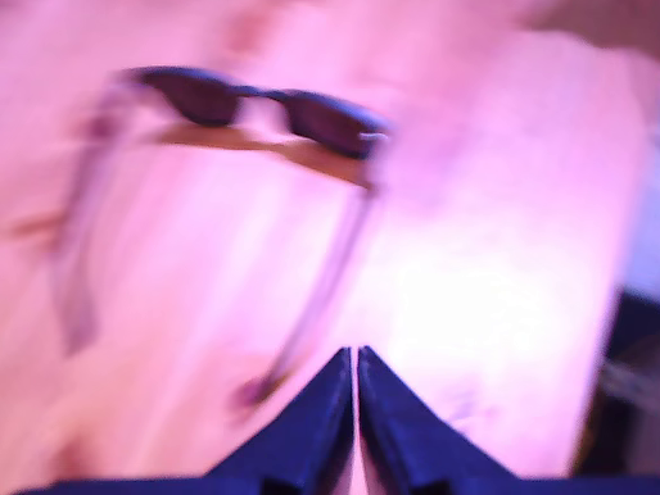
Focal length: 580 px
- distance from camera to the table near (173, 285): 0.30 meters.
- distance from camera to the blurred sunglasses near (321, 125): 0.31 meters.
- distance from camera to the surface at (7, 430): 0.28 meters.
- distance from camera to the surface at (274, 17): 0.37 meters.
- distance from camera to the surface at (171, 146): 0.34 meters.
